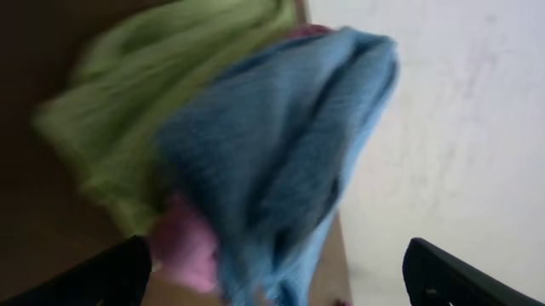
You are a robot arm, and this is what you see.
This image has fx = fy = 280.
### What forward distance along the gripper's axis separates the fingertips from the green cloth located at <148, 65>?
5 centimetres.

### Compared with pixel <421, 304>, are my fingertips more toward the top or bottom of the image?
Top.

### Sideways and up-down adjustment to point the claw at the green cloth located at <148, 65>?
Left: 5 centimetres; up: 5 centimetres.

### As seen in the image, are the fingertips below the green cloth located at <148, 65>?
Yes.

